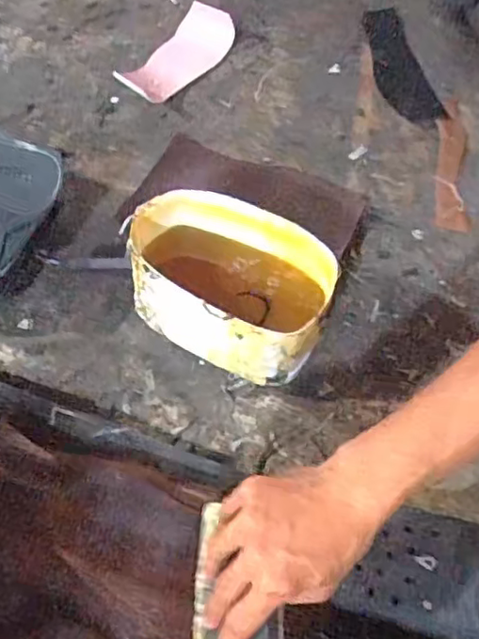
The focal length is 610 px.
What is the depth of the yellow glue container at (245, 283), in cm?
62.8
